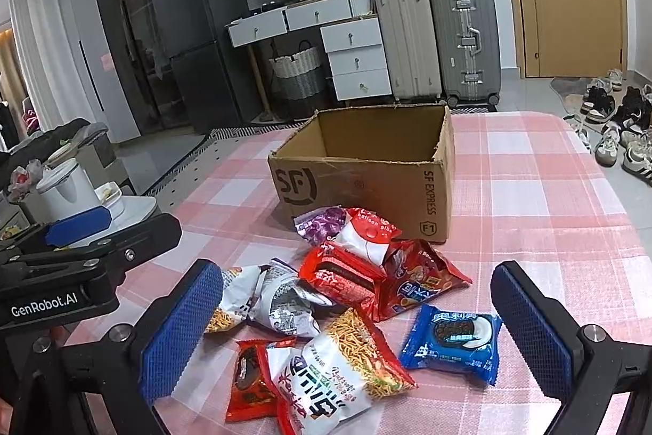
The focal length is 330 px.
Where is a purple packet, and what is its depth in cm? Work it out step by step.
Position in the image: (322, 224)
Endpoints: (300, 235), (345, 212)
Span in the image = √((345 − 300)² + (235 − 212)²) = 51 px
True span ≈ 5.4 cm
Depth = focal length × true span ÷ span in the image = 330 × 5.4 ÷ 51 = 34.9 cm
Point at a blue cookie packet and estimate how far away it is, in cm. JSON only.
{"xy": [452, 341], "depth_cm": 21.6}
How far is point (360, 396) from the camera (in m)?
0.177
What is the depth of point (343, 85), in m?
1.947
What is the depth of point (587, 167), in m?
0.394
